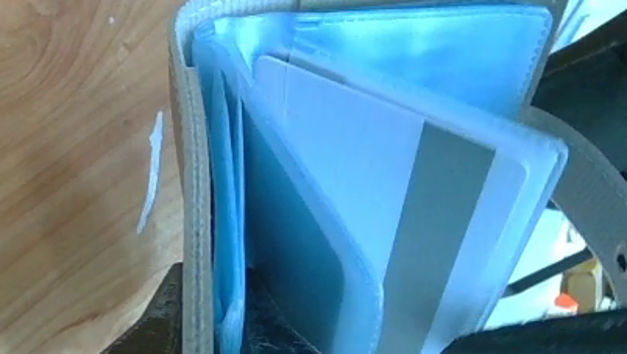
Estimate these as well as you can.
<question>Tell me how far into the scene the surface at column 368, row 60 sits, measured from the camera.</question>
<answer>13.6 cm.</answer>
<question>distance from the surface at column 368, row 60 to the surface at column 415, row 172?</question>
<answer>2.5 cm.</answer>
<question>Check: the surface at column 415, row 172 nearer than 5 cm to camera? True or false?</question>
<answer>False.</answer>
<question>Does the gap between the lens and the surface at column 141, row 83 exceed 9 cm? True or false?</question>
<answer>True.</answer>
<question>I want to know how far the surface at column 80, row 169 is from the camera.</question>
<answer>15.7 cm.</answer>
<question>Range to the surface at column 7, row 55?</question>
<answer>13.4 cm.</answer>
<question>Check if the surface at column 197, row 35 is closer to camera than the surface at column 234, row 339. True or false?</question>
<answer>False.</answer>
